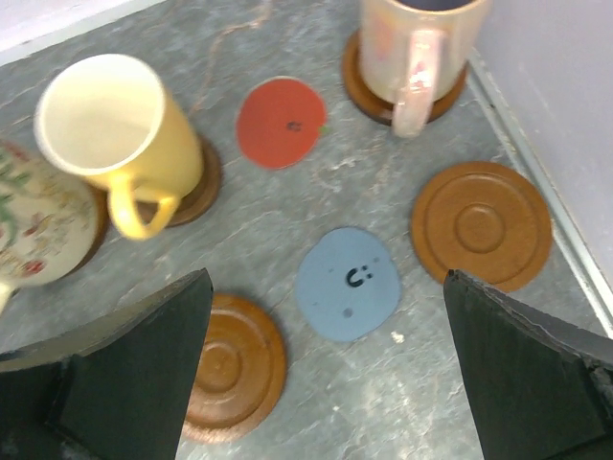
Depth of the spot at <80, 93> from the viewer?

About 0.273 m from the camera.

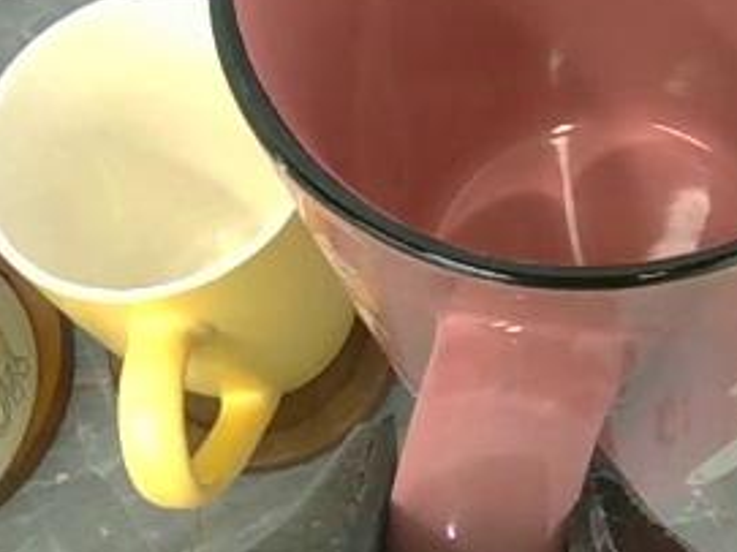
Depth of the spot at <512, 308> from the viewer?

About 0.114 m from the camera.

